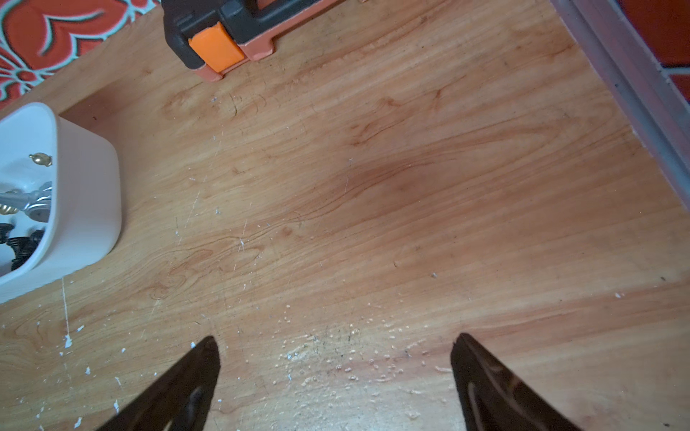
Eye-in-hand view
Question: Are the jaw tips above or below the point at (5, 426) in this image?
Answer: The jaw tips appear above the point at (5, 426) in the image.

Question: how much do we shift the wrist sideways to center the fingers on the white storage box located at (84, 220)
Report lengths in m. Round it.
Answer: About 0.24 m to the left, I think.

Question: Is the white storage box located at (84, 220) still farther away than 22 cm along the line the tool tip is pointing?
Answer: No

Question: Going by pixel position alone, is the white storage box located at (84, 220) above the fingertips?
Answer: Yes.

